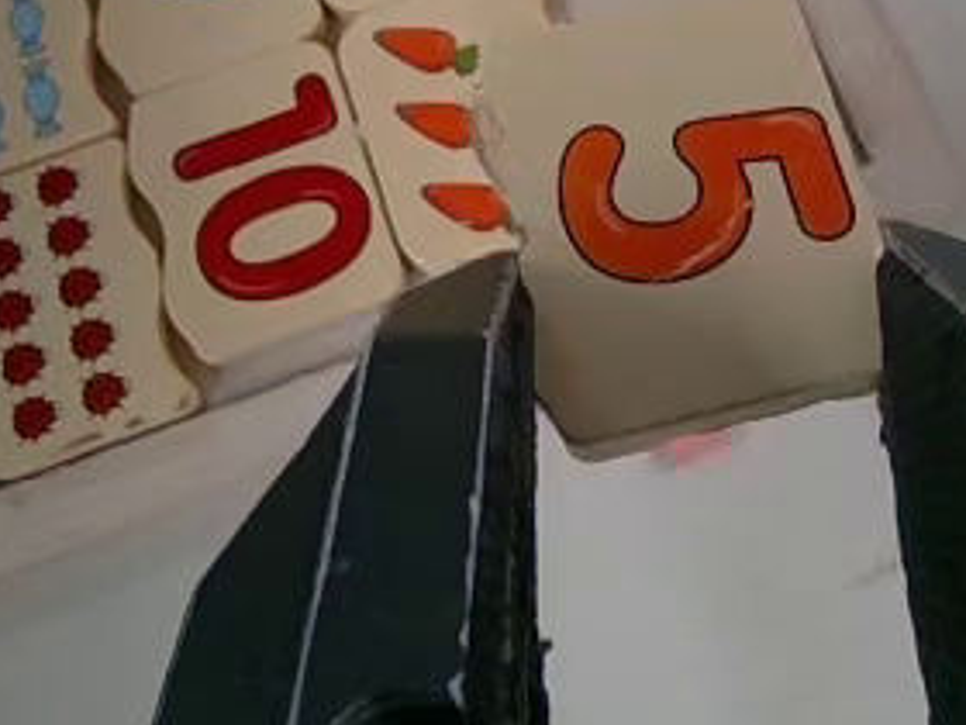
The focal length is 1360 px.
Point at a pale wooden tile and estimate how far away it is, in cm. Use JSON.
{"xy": [671, 150], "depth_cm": 10.3}
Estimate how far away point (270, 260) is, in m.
0.161
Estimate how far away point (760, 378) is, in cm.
9.8
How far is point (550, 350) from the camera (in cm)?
9.9
